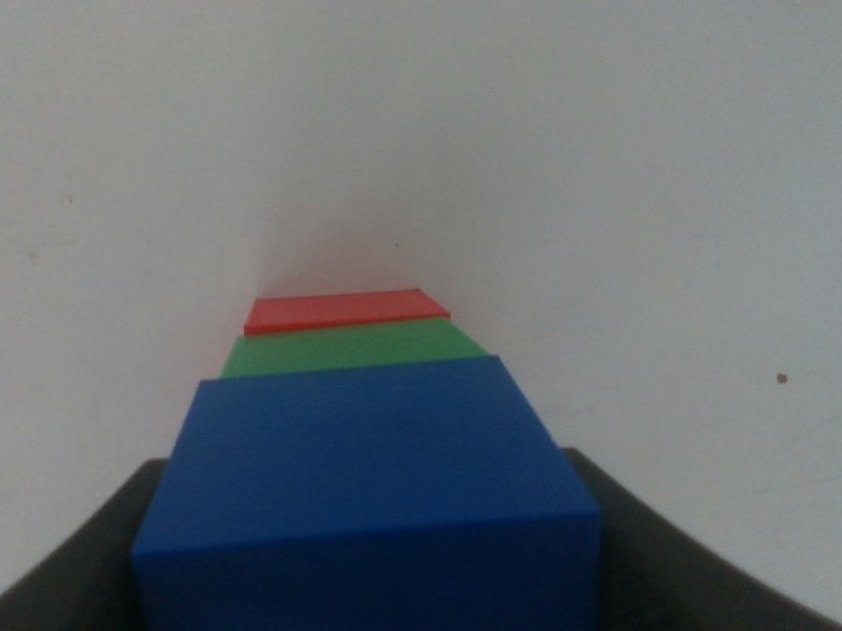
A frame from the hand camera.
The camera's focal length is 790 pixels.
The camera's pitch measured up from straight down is 10 deg.
